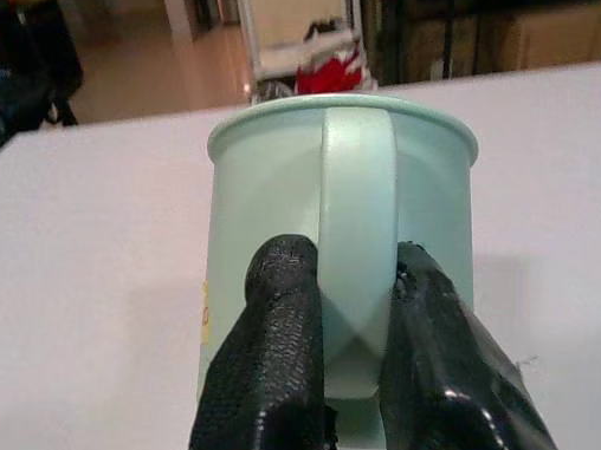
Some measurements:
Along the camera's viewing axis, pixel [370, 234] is 8.3 cm out.
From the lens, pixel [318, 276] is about 8.1 cm away.
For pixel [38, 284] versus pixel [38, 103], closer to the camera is pixel [38, 284].
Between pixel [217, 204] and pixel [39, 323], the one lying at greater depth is pixel [39, 323].
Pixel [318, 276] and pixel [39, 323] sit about 26.4 cm from each other.
